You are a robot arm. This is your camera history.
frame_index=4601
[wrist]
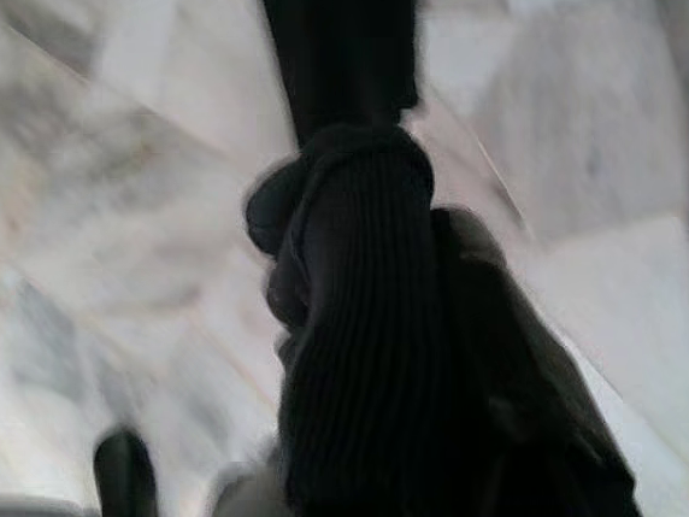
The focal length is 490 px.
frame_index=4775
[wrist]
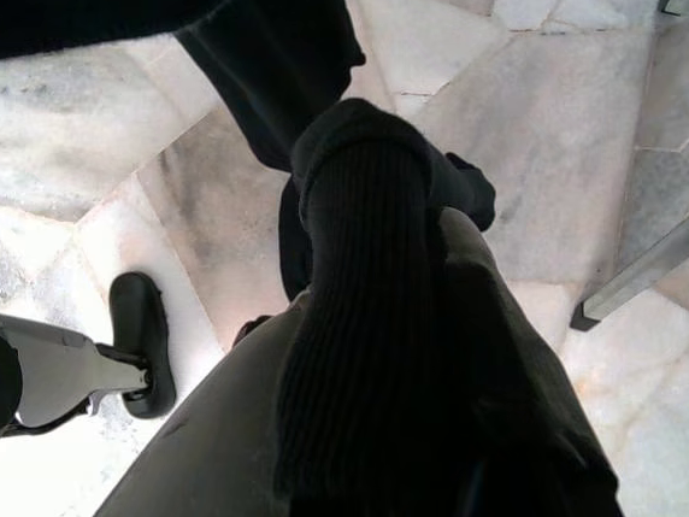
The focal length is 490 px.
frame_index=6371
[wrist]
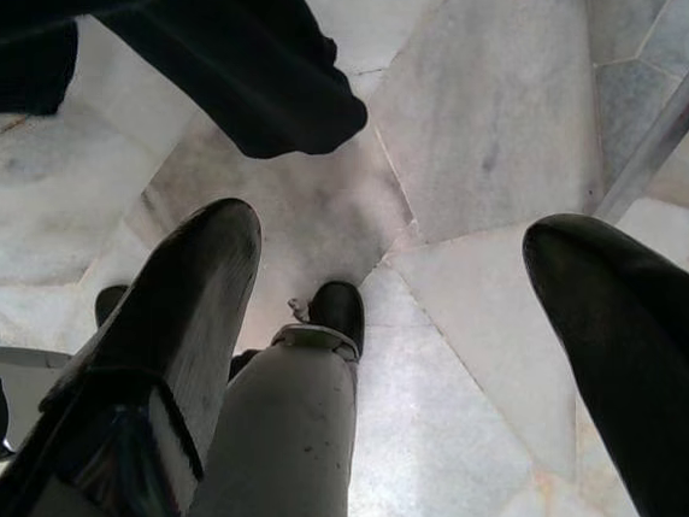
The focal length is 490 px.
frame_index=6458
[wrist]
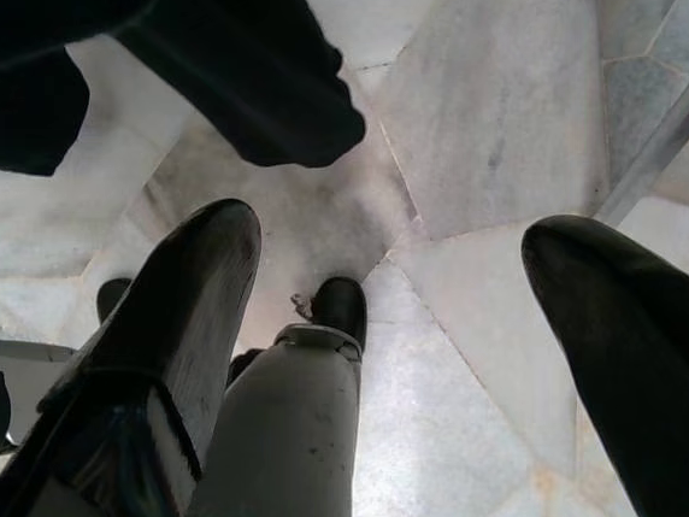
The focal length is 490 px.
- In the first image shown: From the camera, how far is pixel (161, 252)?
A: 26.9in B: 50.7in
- A
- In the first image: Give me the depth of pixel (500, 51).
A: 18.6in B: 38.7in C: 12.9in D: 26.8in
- D
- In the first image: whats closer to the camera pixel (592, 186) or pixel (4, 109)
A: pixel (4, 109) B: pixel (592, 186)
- B
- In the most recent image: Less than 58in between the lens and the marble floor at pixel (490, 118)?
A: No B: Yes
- B
